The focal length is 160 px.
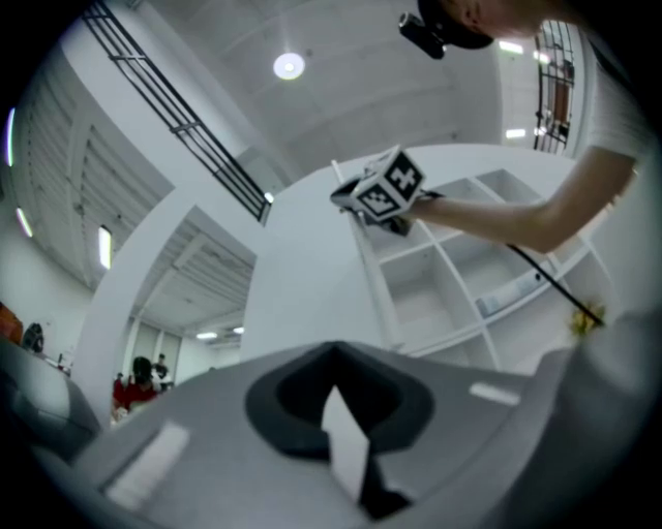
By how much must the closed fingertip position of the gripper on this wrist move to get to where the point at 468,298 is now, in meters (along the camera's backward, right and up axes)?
(-0.256, 0.384, -0.044)

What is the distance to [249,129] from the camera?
2.389 m

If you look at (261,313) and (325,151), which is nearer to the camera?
(261,313)

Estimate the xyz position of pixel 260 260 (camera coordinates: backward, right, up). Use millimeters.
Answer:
(-1459, -722, 39)

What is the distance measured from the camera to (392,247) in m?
0.852

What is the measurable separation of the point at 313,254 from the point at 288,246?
351 mm

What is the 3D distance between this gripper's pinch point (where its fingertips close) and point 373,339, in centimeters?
62.6

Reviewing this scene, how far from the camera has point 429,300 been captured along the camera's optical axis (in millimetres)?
625

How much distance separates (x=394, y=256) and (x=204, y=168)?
179.5 cm

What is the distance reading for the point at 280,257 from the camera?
51.43 inches

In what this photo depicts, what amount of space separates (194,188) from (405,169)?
160.5 cm

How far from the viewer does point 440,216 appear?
200 mm

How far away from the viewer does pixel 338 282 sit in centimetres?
89.6

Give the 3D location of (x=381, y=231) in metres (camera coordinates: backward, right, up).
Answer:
(-0.856, 0.273, 0.188)

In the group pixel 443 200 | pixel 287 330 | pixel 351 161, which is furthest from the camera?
pixel 351 161

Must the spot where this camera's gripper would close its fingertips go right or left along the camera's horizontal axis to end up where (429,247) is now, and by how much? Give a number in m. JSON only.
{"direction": "right", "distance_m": 0.347}

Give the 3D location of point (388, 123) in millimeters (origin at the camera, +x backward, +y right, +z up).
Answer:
(-3390, 1570, 4035)

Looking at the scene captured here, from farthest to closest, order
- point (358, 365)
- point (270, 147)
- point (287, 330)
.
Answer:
1. point (270, 147)
2. point (287, 330)
3. point (358, 365)

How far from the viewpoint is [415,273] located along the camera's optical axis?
2.153ft

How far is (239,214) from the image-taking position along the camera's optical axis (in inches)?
57.34

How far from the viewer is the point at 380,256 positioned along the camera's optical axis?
0.855 metres

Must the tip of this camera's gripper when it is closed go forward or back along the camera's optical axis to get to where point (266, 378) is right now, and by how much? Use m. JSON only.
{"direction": "back", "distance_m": 0.057}

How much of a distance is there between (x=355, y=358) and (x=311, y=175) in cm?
256.2

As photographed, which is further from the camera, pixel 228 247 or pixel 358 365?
pixel 228 247

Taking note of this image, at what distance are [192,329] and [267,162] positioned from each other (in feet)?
16.487

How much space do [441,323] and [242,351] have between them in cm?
123.7

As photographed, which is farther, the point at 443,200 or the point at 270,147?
the point at 270,147
